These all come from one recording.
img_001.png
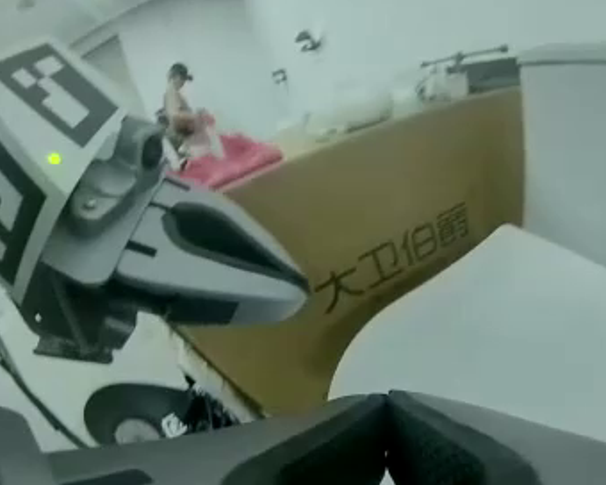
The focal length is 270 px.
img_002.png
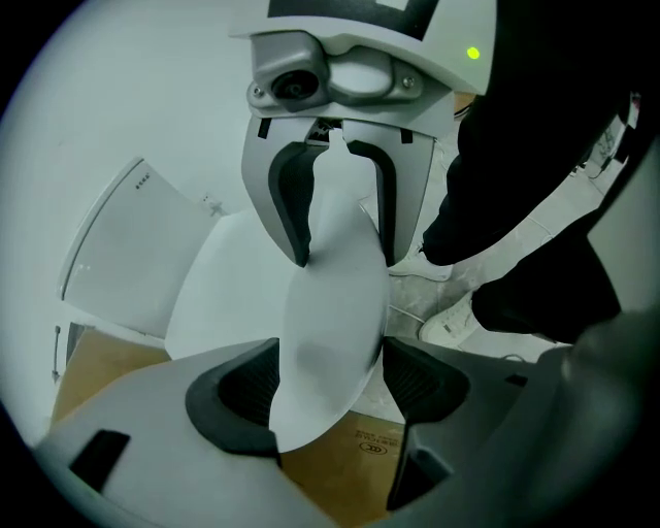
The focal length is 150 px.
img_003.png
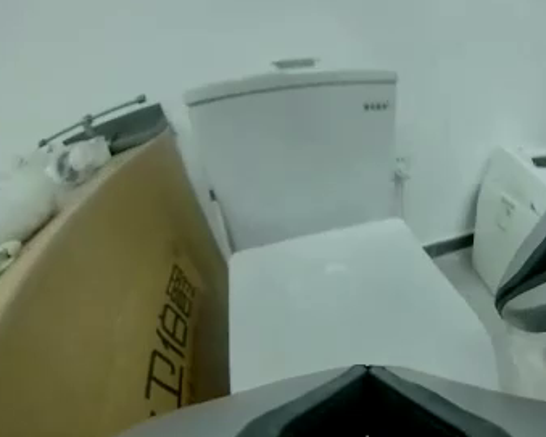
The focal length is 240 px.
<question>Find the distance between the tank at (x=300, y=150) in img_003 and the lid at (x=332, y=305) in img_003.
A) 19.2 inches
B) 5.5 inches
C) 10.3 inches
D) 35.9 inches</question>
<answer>C</answer>
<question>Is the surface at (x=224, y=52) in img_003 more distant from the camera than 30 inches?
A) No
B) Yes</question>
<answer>A</answer>
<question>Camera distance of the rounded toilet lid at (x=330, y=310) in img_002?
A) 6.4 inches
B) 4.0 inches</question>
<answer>B</answer>
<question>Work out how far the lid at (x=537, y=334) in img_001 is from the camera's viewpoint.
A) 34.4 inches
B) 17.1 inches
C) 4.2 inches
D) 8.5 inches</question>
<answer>D</answer>
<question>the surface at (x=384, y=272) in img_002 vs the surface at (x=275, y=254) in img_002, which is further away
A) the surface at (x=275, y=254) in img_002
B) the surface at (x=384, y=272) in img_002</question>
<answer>A</answer>
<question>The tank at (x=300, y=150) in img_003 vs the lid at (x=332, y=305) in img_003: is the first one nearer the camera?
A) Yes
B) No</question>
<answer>B</answer>
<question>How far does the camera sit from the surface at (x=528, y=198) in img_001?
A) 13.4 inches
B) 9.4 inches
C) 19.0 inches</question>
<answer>A</answer>
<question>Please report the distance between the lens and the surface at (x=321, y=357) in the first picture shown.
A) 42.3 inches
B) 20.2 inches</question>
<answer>B</answer>
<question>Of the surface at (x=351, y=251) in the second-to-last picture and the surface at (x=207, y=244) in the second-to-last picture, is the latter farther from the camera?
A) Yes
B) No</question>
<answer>A</answer>
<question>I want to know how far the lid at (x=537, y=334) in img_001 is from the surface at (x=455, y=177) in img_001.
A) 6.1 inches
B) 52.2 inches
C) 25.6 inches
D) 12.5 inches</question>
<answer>D</answer>
